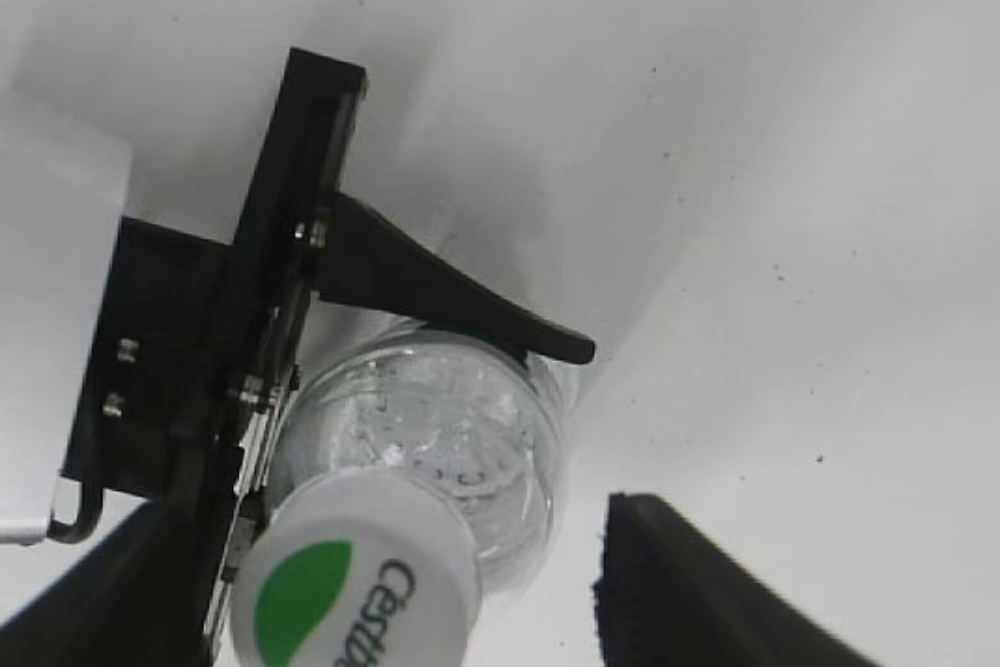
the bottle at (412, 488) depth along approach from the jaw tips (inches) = 0.7
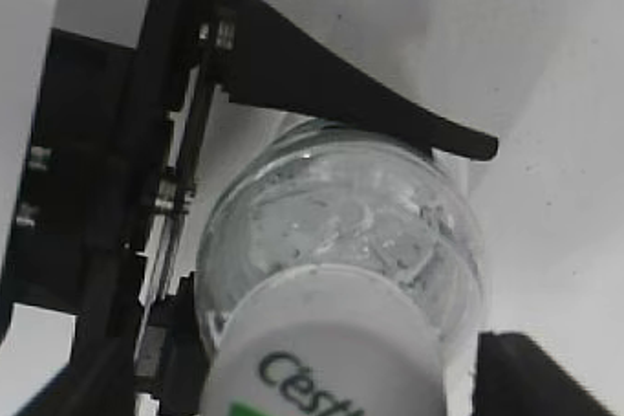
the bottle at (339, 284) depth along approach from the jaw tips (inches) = 0.5
